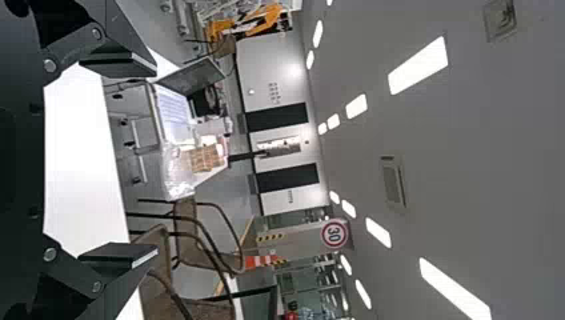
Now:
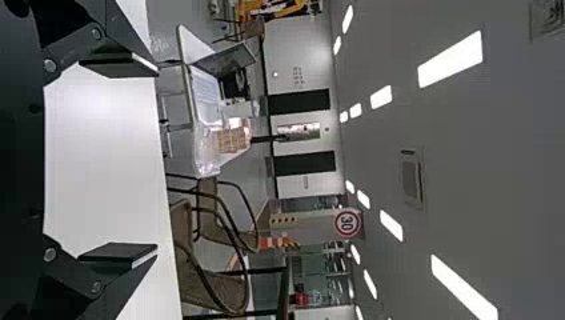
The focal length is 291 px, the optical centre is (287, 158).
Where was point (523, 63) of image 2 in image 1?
[484, 64]
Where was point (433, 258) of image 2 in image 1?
[422, 261]
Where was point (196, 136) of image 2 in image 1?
[165, 157]
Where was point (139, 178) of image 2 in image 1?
[88, 205]
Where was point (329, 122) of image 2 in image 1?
[309, 134]
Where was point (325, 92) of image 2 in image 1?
[302, 106]
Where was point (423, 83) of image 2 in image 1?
[394, 90]
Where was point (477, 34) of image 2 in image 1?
[440, 39]
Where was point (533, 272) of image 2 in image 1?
[518, 266]
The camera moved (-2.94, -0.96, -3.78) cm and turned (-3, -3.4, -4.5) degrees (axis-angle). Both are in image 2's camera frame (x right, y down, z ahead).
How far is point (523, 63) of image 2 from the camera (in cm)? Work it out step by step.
Match in image 1: (484, 64)
Lens distortion: small
Without the rotation = (484, 64) rotated by (3, 3.4, 4.5) degrees = (522, 60)
Shift in y = 60 - 63 = -3 px, too small to triangulate
Depth by eye ~ 200.2 cm
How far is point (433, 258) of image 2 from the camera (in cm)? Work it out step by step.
Match in image 1: (422, 261)
Lens distortion: small
Without the rotation = (422, 261) rotated by (3, 3.4, 4.5) degrees = (433, 258)
Shift in x = 433 - 433 = 0 px, too small to triangulate
Depth by eye ~ 368.3 cm
